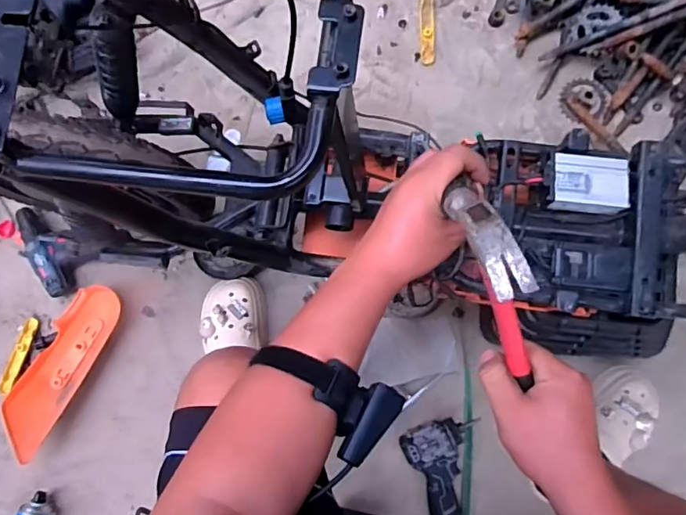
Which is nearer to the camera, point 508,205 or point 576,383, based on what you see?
point 576,383

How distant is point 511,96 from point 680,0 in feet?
0.979

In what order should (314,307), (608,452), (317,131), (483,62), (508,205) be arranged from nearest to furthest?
(317,131), (314,307), (508,205), (608,452), (483,62)

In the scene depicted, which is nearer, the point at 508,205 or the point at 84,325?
the point at 508,205

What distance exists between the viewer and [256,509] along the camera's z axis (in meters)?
0.345

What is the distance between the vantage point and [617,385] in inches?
36.37

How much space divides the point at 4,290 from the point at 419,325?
0.785 meters

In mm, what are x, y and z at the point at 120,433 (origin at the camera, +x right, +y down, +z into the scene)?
(-431, 342, 962)

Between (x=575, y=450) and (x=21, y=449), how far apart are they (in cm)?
89.4

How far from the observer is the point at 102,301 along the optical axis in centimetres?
95.5

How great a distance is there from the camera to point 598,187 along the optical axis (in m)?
0.725

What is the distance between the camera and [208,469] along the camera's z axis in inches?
13.41

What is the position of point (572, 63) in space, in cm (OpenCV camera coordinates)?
(43.5, -36.9, 106.5)

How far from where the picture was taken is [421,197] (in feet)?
1.439

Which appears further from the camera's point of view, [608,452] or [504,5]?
[504,5]

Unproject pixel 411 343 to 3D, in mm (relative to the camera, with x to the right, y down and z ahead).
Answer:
(120, 157, 950)

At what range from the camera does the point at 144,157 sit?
670mm

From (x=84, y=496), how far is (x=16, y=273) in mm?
446

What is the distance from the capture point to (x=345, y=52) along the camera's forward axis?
14.69 inches

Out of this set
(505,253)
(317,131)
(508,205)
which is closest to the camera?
(505,253)

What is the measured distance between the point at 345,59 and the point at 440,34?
778mm

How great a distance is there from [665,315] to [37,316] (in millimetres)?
1019

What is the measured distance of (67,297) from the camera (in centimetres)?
97.0
